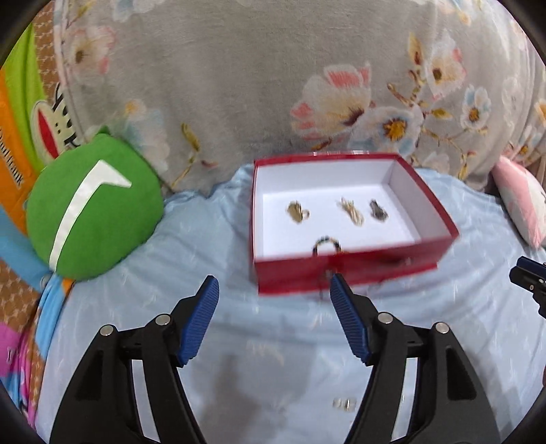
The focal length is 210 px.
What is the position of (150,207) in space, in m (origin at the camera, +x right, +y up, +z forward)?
(-0.270, 0.031, 0.410)

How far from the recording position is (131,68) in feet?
0.815

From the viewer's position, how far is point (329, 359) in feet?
0.703

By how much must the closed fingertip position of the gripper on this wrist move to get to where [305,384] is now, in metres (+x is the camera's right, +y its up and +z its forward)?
(0.039, -0.158, 0.062)

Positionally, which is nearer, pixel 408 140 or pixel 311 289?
pixel 311 289

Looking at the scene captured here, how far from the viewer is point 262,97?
0.354 meters

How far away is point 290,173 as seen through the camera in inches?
17.08

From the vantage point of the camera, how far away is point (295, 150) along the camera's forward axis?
45.9 centimetres

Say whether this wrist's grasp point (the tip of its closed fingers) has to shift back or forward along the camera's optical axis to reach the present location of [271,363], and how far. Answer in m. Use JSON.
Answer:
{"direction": "forward", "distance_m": 0.086}

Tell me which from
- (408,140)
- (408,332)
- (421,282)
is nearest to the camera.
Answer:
(408,332)

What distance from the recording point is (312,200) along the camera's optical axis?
17.34 inches

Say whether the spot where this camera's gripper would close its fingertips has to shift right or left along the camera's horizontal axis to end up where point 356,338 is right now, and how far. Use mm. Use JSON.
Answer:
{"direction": "right", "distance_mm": 35}

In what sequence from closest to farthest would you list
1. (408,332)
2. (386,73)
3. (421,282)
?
(408,332) < (421,282) < (386,73)

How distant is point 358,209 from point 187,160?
0.390 metres

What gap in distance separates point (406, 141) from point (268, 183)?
1.238 feet

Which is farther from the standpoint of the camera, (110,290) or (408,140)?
(408,140)

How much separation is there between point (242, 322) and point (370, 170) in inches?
15.84

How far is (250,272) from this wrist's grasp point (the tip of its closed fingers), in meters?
0.206

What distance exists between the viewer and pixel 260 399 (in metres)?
0.180

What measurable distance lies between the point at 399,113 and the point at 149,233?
62.9 cm

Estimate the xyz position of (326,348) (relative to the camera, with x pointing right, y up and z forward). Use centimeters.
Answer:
(6.9, -16.1, 22.7)

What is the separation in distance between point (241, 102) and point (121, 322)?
17.82 inches

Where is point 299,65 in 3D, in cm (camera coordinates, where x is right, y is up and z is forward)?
(4.9, 28.5, 30.3)

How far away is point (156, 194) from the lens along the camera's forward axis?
0.429 m

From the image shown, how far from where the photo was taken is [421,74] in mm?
287

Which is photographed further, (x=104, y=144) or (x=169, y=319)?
(x=104, y=144)

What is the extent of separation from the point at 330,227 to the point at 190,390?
352mm
